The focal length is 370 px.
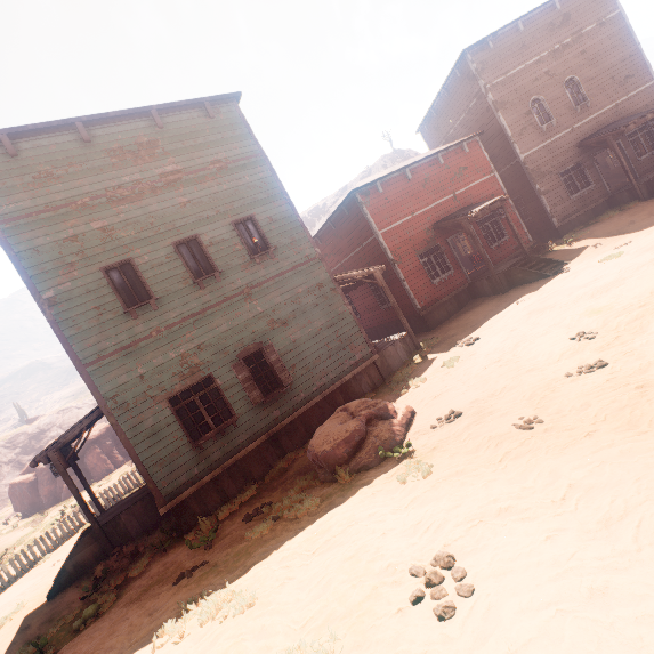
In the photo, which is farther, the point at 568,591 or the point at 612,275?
the point at 612,275

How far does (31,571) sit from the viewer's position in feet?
46.4

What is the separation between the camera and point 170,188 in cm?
1084

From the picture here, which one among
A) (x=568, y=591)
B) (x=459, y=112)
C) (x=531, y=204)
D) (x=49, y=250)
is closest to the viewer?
(x=568, y=591)

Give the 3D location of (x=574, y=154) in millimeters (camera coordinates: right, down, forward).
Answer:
(12902, -8982, 19749)

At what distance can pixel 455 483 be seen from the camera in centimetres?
496

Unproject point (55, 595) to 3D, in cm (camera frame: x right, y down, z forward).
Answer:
(-782, 772, 1007)

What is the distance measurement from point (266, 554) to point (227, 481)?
4717mm

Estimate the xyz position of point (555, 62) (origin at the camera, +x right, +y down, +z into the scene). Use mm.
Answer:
(11721, -13622, 19542)

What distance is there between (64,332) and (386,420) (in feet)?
26.5

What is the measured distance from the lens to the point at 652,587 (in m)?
2.29

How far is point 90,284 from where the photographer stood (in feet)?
30.4

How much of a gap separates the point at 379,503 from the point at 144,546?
8501 mm

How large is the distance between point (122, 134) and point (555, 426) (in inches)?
499

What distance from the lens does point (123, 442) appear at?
29.0ft

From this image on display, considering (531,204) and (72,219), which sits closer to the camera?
(72,219)

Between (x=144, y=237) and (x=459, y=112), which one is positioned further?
(x=459, y=112)

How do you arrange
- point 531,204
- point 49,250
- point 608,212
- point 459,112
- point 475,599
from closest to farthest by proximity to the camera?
point 475,599 < point 49,250 < point 608,212 < point 531,204 < point 459,112

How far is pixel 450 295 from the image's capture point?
17.1m

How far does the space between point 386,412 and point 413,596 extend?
18.2 feet

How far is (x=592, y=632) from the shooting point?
2.20 m

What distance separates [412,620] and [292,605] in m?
1.64

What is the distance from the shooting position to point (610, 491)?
3.39 meters
